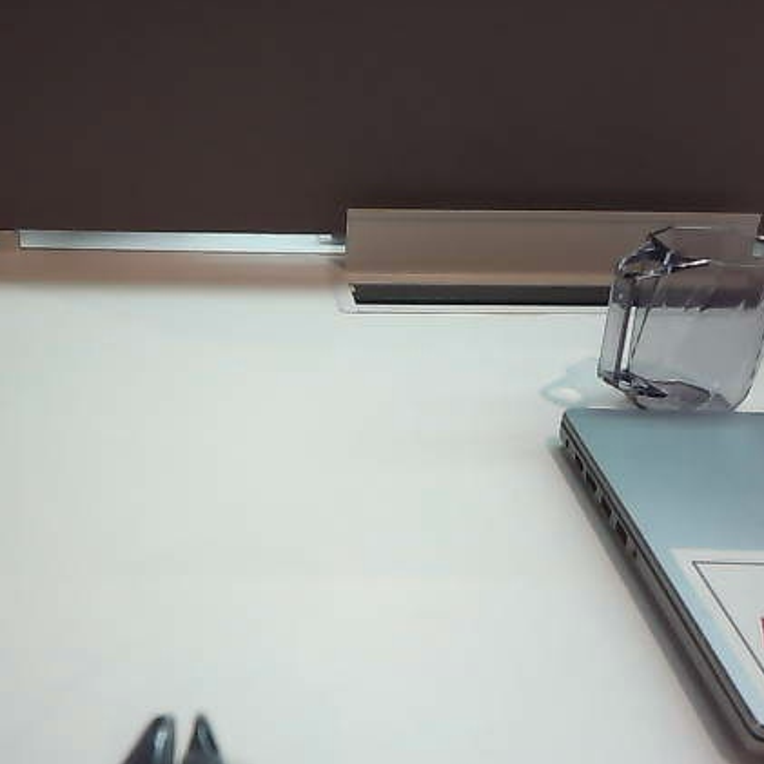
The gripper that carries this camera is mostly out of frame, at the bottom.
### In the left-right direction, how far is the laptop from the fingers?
right: 220 mm

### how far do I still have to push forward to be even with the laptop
262 mm

